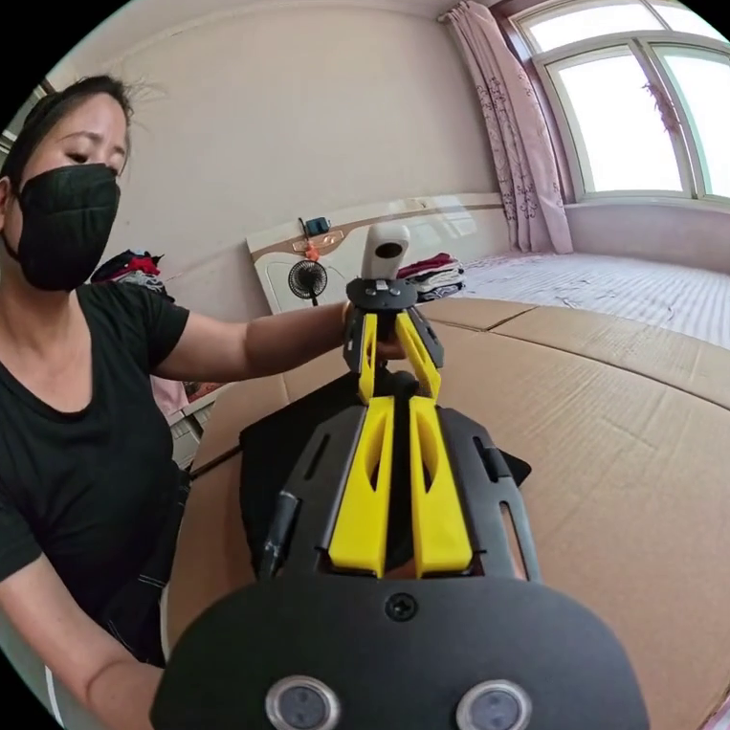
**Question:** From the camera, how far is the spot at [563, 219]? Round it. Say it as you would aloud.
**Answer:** nine feet

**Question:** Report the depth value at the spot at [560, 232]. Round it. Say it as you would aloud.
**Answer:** nine feet

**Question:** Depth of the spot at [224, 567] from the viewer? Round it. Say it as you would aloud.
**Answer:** one foot

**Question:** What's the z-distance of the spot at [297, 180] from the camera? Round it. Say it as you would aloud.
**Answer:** eight feet

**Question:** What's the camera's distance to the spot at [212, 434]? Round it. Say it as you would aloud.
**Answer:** three feet

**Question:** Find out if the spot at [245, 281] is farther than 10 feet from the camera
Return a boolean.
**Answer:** false

